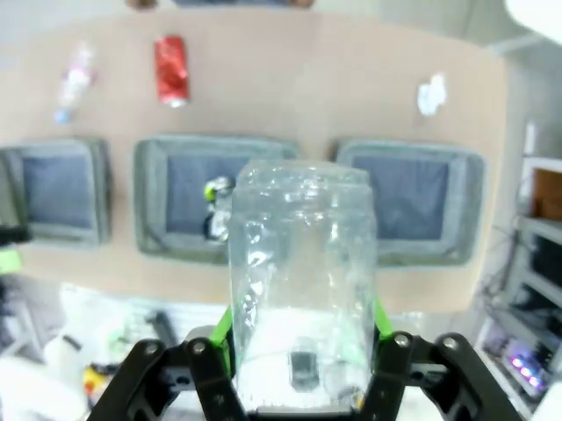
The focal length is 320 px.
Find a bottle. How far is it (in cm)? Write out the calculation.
Pixel: (303, 237)
Opposite edges: (231, 286), (373, 283)
Size in pixels = sqrt((373 - 231)^2 + (286 - 283)^2) = 142 px
Physical size: about 5.2 cm
Depth = focal length * physical size / size in pixels = 320 * 5.2 / 142 = 11.7 cm
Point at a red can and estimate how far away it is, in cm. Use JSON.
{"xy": [170, 57], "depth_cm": 49.4}
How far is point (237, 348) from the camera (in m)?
0.114
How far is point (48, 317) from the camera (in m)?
1.563
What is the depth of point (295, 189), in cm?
11.6
